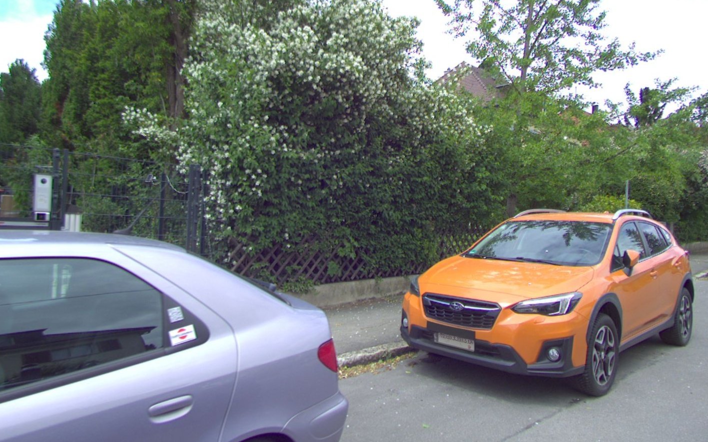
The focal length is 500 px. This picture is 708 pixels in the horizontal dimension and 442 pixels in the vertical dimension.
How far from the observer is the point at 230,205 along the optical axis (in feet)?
20.6

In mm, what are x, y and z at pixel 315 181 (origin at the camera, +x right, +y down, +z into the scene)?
(-536, -523, 6785)

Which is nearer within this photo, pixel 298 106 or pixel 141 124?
pixel 298 106

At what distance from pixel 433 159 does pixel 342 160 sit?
188 centimetres

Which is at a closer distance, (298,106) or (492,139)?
(298,106)

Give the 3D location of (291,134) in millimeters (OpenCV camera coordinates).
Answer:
(-826, -1091, 6441)

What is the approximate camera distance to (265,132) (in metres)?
6.18

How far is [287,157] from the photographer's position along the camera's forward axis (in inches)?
248

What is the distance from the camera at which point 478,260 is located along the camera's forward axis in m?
5.24

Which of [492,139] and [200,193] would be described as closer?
[200,193]

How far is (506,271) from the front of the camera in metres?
4.69

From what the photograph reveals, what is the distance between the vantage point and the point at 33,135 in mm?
15355

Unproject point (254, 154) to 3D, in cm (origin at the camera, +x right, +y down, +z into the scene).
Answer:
(-124, -80, 610)

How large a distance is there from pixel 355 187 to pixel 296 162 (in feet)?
3.93

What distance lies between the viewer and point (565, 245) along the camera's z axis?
729 cm

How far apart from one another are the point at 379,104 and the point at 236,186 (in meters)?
2.41

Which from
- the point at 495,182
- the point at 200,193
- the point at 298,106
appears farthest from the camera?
the point at 495,182

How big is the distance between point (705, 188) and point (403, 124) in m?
16.2

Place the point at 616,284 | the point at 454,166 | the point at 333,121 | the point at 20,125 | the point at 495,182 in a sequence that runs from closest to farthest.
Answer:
the point at 616,284
the point at 333,121
the point at 454,166
the point at 495,182
the point at 20,125

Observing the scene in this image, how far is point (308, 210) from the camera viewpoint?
687 cm

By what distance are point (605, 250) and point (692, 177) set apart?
1813 centimetres

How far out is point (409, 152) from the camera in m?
8.07

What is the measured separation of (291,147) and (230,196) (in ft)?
3.27
